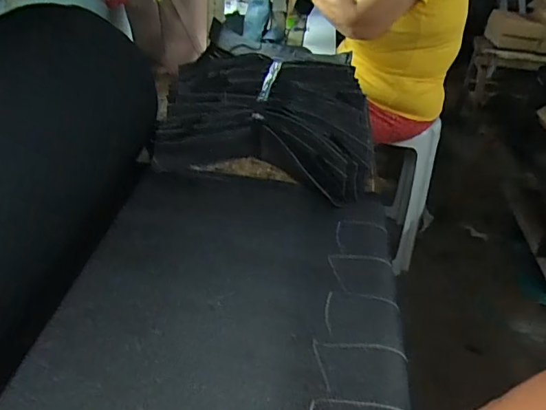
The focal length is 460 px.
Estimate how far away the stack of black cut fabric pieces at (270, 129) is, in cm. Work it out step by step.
Edge pixels: (168, 102), (373, 145)
Physical span ≈ 38.2 cm
Span in pixels = √((373 − 168)² + (145 − 102)²) = 209 px
Distance from the camera = focal length × physical span ÷ span in pixels = 460 × 38.2 ÷ 209 = 84.1 cm
